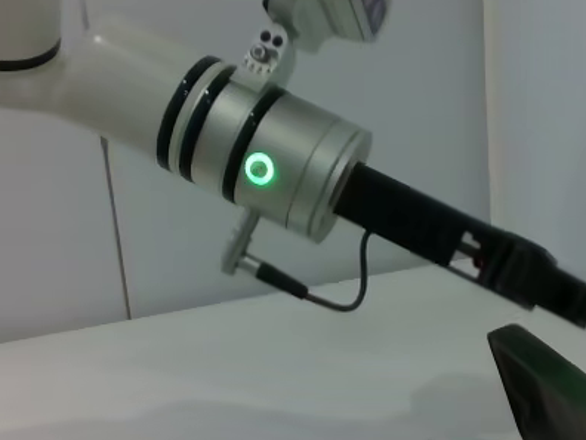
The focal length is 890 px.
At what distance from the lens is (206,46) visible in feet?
2.535

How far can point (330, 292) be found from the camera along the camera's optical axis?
2.785ft

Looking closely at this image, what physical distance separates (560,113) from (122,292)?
418 millimetres

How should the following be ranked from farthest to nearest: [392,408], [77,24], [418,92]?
[418,92] > [77,24] > [392,408]

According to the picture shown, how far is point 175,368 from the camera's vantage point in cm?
66.3

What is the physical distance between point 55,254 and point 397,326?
292 mm

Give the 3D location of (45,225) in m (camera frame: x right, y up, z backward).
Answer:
(-0.205, -0.005, -0.753)

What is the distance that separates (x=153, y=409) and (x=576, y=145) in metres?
0.433

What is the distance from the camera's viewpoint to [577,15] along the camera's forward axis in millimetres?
749

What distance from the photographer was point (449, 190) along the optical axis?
0.906m

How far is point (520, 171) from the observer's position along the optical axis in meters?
0.862

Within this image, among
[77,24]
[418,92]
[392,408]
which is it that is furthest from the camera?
[418,92]

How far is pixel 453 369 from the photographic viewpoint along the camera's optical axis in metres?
0.623

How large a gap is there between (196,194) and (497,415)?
0.361m

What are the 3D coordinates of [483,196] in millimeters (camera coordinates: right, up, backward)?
(197, 25, -923)

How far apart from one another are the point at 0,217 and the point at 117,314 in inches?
5.17

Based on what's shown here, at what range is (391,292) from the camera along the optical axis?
821 mm

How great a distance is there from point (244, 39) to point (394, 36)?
0.488 ft

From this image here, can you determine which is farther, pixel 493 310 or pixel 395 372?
pixel 493 310

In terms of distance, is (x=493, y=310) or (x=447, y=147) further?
(x=447, y=147)

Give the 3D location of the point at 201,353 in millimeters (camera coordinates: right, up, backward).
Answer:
(-70, -103, -692)

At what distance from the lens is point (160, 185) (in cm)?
78.4
